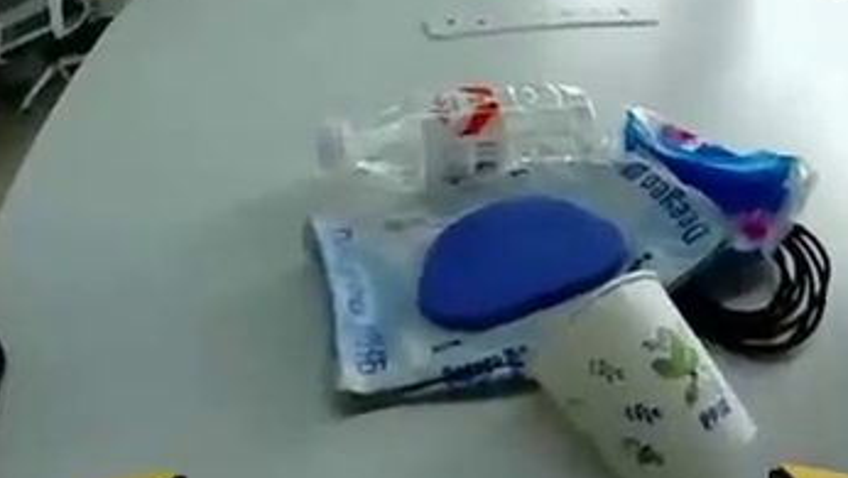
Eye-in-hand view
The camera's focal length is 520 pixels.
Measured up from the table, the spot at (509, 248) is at 1.7 cm.
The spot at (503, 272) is 1.7 cm above the table.
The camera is 21.1 cm above the table.
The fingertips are 8.7 cm off the table.
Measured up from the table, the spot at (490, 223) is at 1.7 cm.
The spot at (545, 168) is 2.0 cm above the table.
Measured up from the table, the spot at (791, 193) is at 5.5 cm.
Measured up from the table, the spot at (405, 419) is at 0.0 cm.
